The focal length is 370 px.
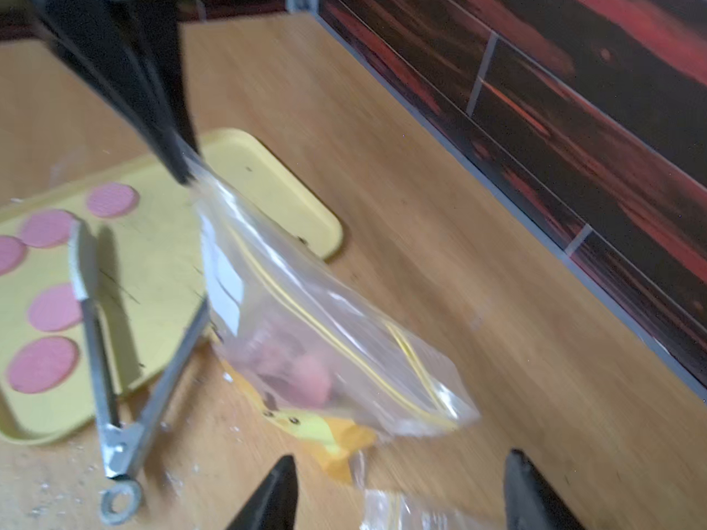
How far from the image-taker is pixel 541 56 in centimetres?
40.2

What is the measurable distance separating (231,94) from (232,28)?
184 millimetres

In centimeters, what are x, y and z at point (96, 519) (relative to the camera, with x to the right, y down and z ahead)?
(-16.9, 15.8, 27.0)

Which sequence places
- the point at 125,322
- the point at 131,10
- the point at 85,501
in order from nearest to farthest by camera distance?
the point at 131,10, the point at 85,501, the point at 125,322

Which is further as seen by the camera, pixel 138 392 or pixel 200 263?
pixel 200 263

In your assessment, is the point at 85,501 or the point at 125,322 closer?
the point at 85,501

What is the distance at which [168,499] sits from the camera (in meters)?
0.278

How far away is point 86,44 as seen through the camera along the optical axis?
152 mm

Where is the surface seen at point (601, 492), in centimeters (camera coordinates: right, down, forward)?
(21.5, 18.3, 30.2)

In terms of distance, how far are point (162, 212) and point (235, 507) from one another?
28.0 centimetres

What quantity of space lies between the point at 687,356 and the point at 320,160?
492 millimetres

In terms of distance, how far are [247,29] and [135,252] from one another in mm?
459

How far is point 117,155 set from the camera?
45.5cm

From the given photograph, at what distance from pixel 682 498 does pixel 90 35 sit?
1.650 feet

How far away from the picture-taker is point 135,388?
30.8 centimetres

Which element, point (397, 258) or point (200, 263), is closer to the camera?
point (200, 263)

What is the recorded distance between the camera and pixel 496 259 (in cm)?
43.5

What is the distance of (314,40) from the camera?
26.50 inches

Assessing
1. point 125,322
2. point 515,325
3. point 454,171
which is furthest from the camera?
point 454,171

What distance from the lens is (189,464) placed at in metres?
0.291

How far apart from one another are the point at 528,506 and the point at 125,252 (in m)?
0.404

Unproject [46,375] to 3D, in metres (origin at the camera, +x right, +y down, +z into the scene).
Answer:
(-0.233, 0.079, 0.314)

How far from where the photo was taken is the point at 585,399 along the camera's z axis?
13.68 inches
